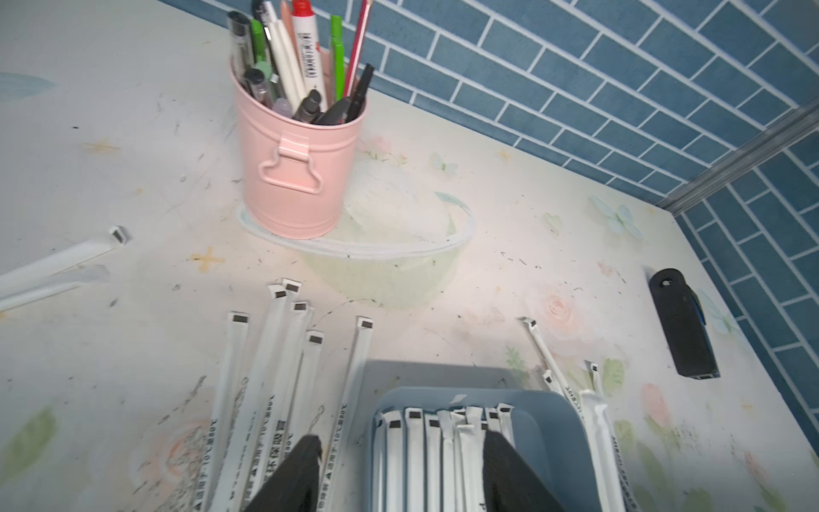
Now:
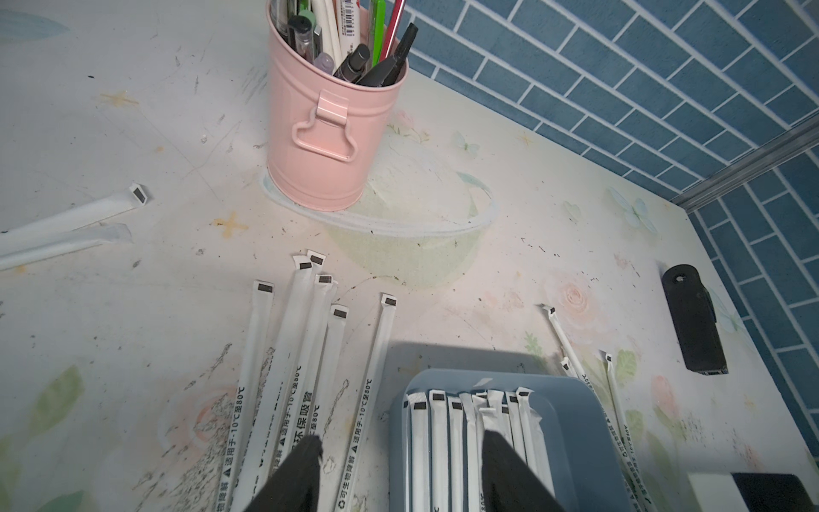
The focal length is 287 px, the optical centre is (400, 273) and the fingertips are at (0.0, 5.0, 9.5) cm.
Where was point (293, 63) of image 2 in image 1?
[254, 109]
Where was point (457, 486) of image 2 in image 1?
[433, 505]
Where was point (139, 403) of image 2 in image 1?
[112, 441]
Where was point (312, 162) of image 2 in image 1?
[282, 195]
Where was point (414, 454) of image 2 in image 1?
[389, 473]
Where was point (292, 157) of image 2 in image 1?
[263, 192]
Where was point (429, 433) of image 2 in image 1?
[404, 452]
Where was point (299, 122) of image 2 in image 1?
[264, 161]
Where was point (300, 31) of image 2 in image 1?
[255, 82]
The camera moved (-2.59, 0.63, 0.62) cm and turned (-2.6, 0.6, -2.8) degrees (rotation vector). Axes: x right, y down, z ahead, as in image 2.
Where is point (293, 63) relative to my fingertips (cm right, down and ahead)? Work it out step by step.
Same point in image 1: (254, 109)
Lens distortion: small
Corrected for the turn = (254, 109) rotated by (2.6, -0.6, 2.8) degrees = (255, 83)
Disparity in x = 255 - 293 = -38 px
Pixels from centre = 255 - 400 = -145 px
Depth = (focal length * move right - pixels from centre * move ahead) / disparity = (287 * (-2.59) - (-145) * 0.62) / (-38) = (-743.33 - (-89.9)) / (-38) = -653.43 / (-38) = 17.2 cm
Right of the camera ≈ -6.4 cm
Down from the camera ≈ -11.8 cm
From the fingertips = (right, down, depth) - fingertips = (-6.4, -11.8, 17.2) - (0.0, 5.0, 9.5) = (-6.4, -16.8, 7.7) cm
Between the fingers? no
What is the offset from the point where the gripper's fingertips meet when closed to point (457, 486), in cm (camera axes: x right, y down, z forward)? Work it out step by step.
Same point in image 1: (433, 505)
Lens distortion: small
Corrected for the turn = (433, 505) rotated by (2.6, -0.6, 2.8) degrees = (418, 485)
Disparity in x = 418 - 457 = -39 px
Pixels from centre = 418 - 400 = 18 px
Depth = (focal length * move right - pixels from centre * move ahead) / disparity = (287 * (-2.59) - 18 * 0.62) / (-39) = (-743.33 - 11.16) / (-39) = -754.49 / (-39) = 19.3 cm
Right of the camera ≈ 3.9 cm
Down from the camera ≈ 13.3 cm
From the fingertips = (right, down, depth) - fingertips = (3.9, 13.3, 19.3) - (0.0, 5.0, 9.5) = (3.9, 8.3, 9.8) cm
Between the fingers? no
